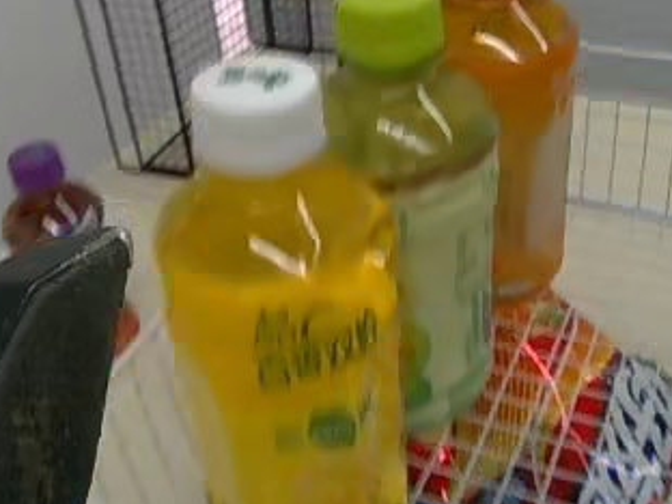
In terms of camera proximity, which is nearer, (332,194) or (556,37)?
(332,194)

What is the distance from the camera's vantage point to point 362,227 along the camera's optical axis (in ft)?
0.657

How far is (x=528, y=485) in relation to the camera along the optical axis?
0.332 meters

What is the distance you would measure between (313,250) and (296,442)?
0.171 ft

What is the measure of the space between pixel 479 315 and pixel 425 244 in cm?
4.3

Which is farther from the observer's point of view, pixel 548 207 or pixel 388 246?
pixel 548 207

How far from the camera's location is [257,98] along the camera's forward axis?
7.39 inches

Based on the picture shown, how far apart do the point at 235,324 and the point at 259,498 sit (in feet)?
0.197

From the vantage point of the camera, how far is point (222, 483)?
9.39 inches

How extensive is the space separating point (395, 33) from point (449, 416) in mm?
131

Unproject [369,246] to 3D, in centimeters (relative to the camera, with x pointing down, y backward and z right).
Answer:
(-0.1, -20.1, 0.8)

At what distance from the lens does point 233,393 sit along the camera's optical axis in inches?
8.25

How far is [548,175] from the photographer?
30.3cm

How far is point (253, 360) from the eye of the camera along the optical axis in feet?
0.659

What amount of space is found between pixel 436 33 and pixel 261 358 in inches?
4.03

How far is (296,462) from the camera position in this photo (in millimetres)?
220

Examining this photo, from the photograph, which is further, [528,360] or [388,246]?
[528,360]

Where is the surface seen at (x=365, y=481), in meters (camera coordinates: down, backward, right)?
(0.061, -0.235, 0.008)

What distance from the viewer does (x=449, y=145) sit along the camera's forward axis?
235 millimetres

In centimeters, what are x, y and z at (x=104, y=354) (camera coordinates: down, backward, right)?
(1.1, -9.3, -2.5)

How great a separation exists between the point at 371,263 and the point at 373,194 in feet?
0.061
